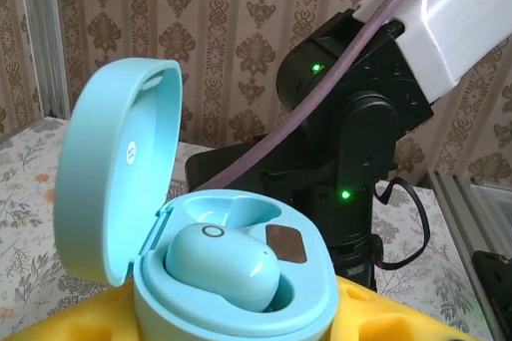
### Suppose a bug flipped the camera feed horizontally. Would the unseated earbud located at (217, 259) then show up to the right or left of the lid?
left

### If this photo were flipped left to right, would the lid appear to the left or right of the unseated earbud located at (217, 259)?
right

### If the photo is rotated 90 degrees clockwise, which ends up farther right: the lid or the unseated earbud located at (217, 259)?
the lid

